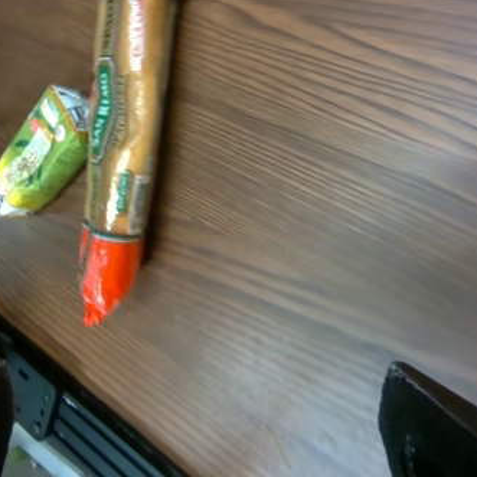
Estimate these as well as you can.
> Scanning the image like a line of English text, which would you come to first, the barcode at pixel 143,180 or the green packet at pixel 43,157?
the green packet
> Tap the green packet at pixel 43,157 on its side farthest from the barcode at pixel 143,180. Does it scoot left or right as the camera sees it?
right
